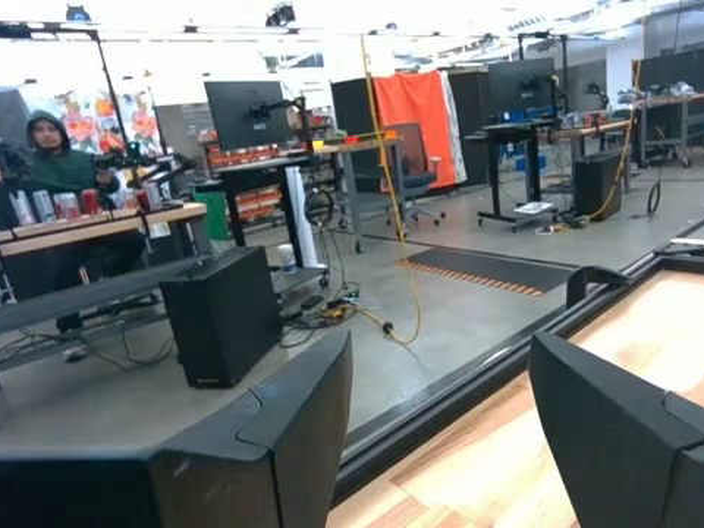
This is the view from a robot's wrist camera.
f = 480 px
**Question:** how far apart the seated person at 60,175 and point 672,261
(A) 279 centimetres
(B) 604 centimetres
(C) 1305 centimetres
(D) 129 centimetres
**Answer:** A

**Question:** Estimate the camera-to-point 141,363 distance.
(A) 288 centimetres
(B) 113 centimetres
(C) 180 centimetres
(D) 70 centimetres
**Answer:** A

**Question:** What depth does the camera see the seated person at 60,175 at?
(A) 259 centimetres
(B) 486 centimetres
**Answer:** A

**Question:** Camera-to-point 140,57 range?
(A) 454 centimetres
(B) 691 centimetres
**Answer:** A

